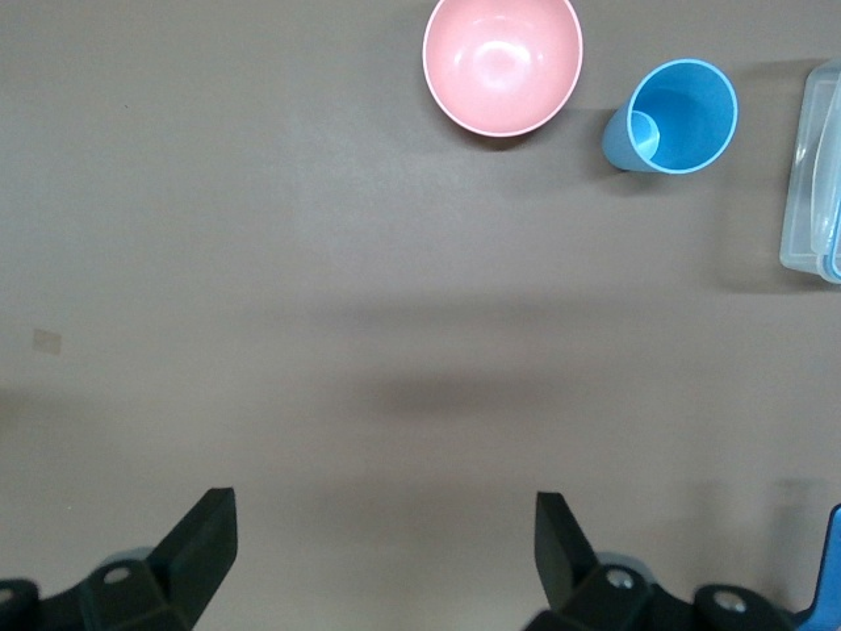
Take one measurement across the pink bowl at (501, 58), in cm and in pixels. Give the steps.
Physical size ≈ 13.1 cm
Edge pixels: (425, 68), (580, 68)
Size in the image = 580 - 425 = 155 px
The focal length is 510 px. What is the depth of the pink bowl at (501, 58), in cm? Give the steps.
Depth = focal length × physical size / size in the image = 510 × 13.1 / 155 = 43.1 cm
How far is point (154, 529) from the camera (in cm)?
57.3
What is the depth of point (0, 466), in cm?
56.2
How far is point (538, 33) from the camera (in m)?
0.446
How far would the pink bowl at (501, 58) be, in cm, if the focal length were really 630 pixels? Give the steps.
Depth = focal length × physical size / size in the image = 630 × 13.1 / 155 = 53.2 cm
